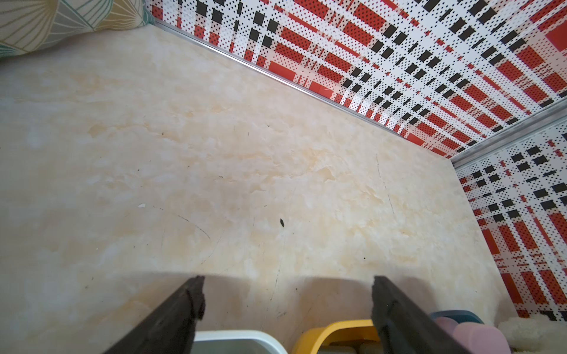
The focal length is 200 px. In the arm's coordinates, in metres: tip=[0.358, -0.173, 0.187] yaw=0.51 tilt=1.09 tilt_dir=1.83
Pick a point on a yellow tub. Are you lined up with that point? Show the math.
Yellow tub: at (323, 336)
Going straight down, the gripper lands at: (219, 300)
Error right in the picture: about 0.094 m
Error up in the picture: about -0.030 m
Picture right, in the arm's axes = (cos(yaw), sin(yaw)) = (cos(0.51), sin(0.51)) = (0.873, 0.488)
Picture up, in the arm's axes = (-sin(yaw), cos(yaw)) = (-0.488, 0.873)
Move = error right * picture right + error up * picture up = 0.094 * (0.873, 0.488) + (-0.030) * (-0.488, 0.873) = (0.097, 0.020) m
Target = tip + move = (0.358, -0.173) + (0.097, 0.020) = (0.455, -0.153) m
Length of the move = sqrt(0.097^2 + 0.020^2) = 0.099 m
Lined up (within 0.02 m)? 0.099 >= 0.02, so no
